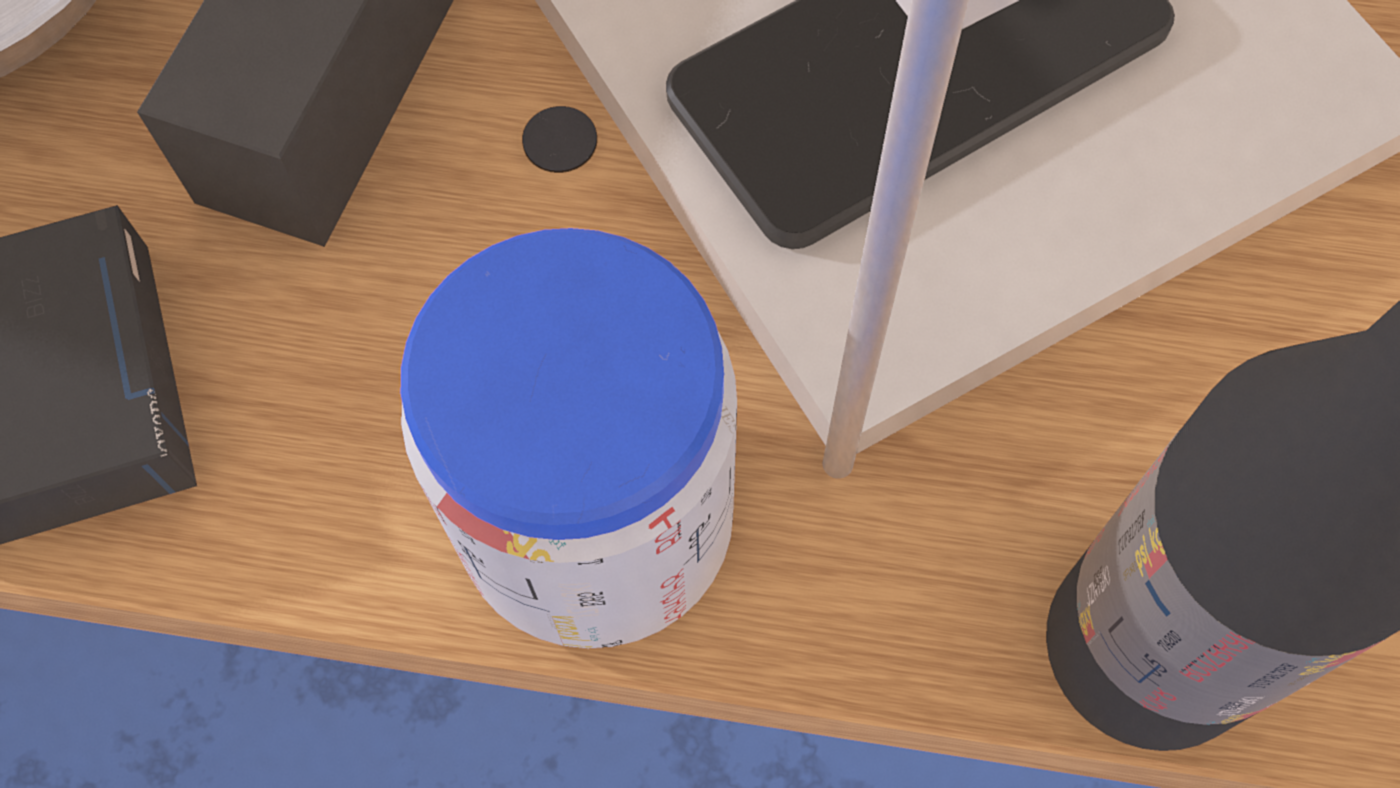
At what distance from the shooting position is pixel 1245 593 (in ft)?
0.970

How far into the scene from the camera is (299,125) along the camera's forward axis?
43.5 cm

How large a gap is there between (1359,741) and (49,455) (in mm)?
372

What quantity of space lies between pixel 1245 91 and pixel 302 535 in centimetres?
32.2

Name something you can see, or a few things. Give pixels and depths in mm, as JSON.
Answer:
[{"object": "coin", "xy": [559, 139], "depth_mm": 492}, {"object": "jar", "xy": [575, 433], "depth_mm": 336}]

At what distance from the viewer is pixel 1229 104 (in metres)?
0.477

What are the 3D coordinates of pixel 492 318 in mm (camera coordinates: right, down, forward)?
(-48, -17, 347)

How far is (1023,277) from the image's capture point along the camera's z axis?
454 millimetres

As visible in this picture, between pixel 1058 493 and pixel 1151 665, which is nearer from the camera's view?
pixel 1151 665

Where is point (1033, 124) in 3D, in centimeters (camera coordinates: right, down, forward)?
(10.5, -8.5, 47.5)

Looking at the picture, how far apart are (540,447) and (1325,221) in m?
0.283

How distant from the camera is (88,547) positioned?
1.450ft

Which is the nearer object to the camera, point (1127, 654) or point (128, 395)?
point (1127, 654)

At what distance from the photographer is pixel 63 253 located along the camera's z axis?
17.62 inches

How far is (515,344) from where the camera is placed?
34.5 cm

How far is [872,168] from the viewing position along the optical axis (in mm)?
460

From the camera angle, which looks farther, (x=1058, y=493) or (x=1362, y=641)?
(x=1058, y=493)

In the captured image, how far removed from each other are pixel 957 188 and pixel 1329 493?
216 millimetres
